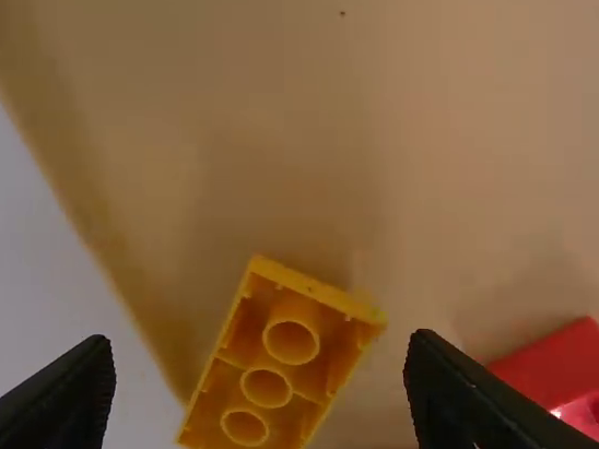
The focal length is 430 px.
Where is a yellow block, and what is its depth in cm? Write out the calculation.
Location: (267, 367)
Edges: (215, 348), (333, 399)
Apparent size = √((333 − 215)² + (399 − 348)²) = 129 px
True size ≈ 3.1 cm
Depth = focal length × true size / apparent size = 430 × 3.1 / 129 = 10.3 cm
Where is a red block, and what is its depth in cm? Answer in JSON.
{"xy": [560, 373], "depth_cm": 10.0}
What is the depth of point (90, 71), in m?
0.111
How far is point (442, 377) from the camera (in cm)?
7.7
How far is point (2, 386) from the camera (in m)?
0.171
